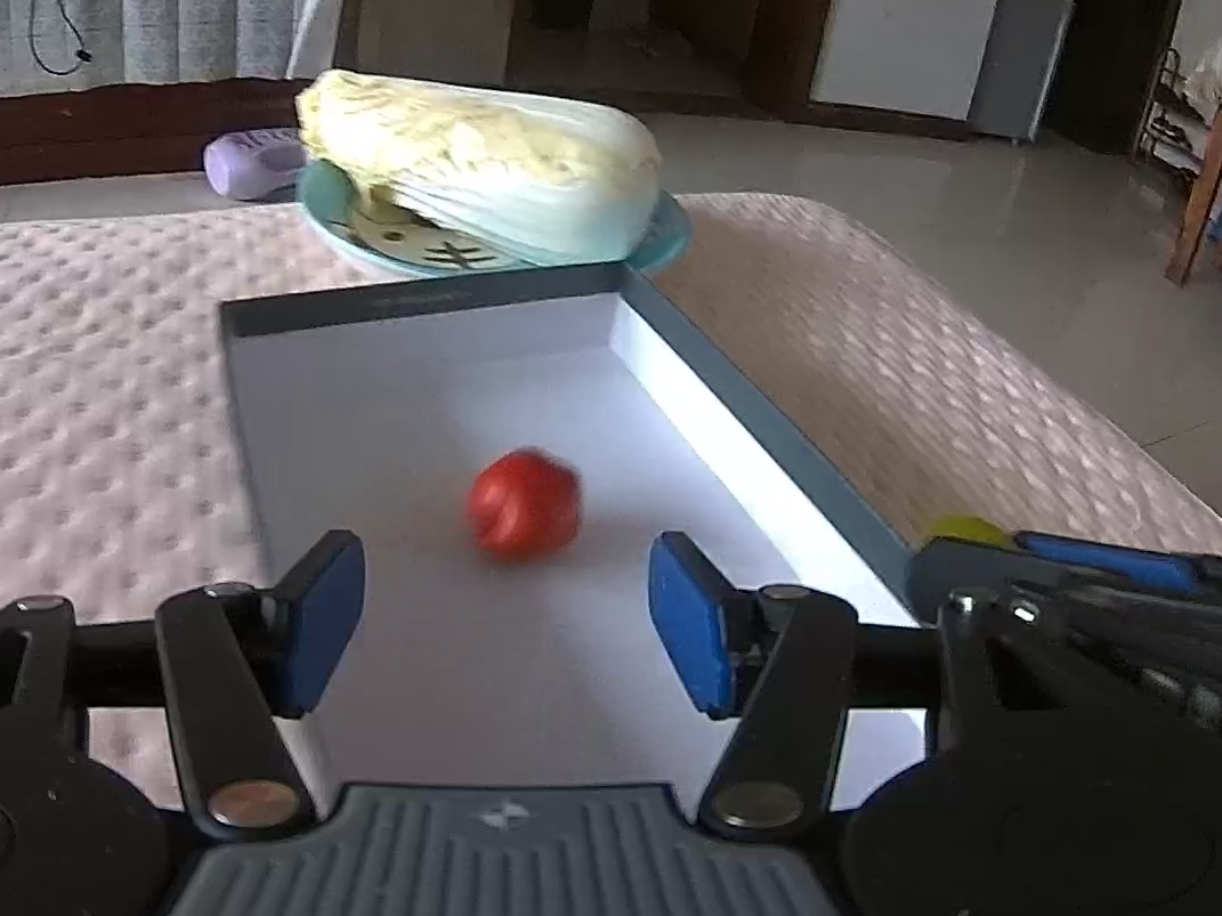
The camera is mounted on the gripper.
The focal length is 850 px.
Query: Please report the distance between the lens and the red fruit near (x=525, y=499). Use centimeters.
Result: 25.7 cm or so.
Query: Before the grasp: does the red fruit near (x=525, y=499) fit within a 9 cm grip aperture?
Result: yes
